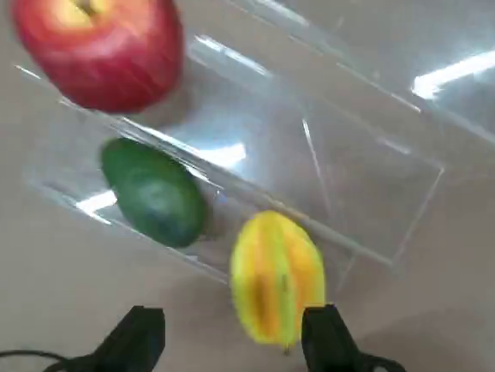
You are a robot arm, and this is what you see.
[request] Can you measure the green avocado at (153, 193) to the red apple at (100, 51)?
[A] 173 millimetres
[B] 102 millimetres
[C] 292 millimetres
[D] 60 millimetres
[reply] B
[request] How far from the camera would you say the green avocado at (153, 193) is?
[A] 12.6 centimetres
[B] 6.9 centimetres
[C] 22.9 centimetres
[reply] C
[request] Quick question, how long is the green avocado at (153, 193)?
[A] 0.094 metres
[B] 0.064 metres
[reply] A
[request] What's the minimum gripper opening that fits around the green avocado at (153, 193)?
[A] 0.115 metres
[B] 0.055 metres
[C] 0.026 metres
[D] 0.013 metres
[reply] B
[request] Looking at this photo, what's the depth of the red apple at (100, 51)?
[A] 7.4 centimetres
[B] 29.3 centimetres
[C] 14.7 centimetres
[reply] C
